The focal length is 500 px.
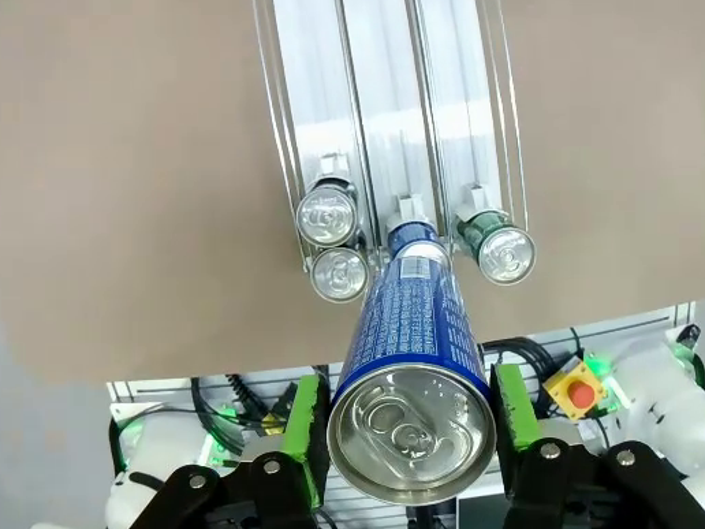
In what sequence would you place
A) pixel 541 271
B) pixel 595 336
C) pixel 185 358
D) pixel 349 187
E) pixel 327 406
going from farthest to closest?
1. pixel 595 336
2. pixel 185 358
3. pixel 541 271
4. pixel 349 187
5. pixel 327 406

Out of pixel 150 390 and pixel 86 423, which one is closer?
pixel 150 390

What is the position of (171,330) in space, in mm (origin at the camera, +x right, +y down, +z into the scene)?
(-231, 83, 599)

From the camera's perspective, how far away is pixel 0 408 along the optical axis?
5.589ft

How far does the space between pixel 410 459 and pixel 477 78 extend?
0.459 meters

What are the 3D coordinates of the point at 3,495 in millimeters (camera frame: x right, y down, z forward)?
(-1794, 1172, 1874)

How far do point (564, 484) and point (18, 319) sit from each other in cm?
74.3

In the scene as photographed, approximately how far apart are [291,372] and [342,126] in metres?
0.420

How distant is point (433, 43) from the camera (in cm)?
48.5

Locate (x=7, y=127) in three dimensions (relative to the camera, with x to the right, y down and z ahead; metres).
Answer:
(-0.458, -0.178, 0.524)

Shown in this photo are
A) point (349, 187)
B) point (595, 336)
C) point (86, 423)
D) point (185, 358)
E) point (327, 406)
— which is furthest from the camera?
point (86, 423)

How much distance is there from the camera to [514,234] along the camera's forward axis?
406 mm

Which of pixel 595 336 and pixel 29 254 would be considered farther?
pixel 595 336

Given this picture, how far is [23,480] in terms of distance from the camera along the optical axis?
71.89 inches

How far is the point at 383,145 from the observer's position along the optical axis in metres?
0.519

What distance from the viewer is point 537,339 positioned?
0.748m

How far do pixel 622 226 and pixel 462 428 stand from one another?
0.521 m

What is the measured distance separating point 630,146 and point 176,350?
0.620 metres

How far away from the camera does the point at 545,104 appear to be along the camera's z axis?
0.506 m

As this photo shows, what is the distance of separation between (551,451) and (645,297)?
0.582m

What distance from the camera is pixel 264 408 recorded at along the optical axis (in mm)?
789

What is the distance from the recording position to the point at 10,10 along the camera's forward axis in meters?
0.476
